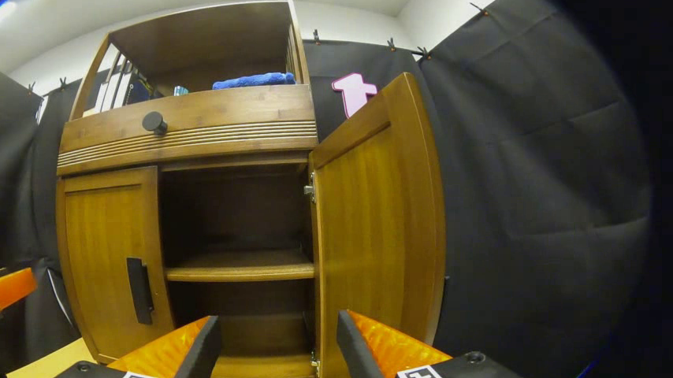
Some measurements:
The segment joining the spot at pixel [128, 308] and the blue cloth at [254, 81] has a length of 0.60 m.
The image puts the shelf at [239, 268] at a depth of 0.44 m.
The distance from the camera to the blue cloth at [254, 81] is 0.46 m.
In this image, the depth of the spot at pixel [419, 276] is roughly 0.18 m.
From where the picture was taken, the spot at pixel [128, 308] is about 0.32 m away.
